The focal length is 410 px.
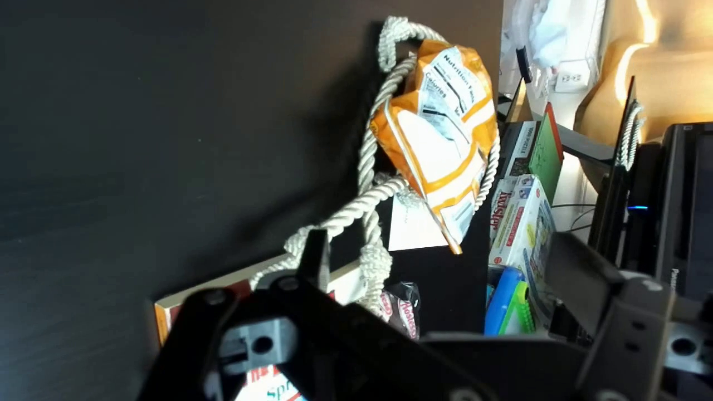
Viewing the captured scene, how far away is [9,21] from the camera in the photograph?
0.154 metres

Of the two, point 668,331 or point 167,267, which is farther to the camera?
point 167,267

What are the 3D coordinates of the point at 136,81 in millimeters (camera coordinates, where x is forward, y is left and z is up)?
(190, 104, 56)

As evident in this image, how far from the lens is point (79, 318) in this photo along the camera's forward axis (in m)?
0.182

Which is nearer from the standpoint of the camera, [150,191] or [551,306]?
[150,191]

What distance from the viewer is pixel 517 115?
3.619ft

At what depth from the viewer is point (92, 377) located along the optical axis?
0.188 metres

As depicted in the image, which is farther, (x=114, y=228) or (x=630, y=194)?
(x=630, y=194)

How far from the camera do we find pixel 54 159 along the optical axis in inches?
6.65

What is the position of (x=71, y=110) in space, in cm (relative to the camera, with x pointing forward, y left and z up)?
(17.2, 12.1, 3.8)

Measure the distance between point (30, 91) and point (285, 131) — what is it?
0.428 feet

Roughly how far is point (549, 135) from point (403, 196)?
0.860 m

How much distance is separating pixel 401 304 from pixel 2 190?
10.25 inches

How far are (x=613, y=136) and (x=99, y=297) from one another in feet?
5.082

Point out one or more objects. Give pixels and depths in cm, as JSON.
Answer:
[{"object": "book cover", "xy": [269, 385], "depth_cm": 21.3}]

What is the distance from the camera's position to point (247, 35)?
0.233 meters

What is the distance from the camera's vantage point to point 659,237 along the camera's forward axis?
0.902 meters

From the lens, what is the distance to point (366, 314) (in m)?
0.095
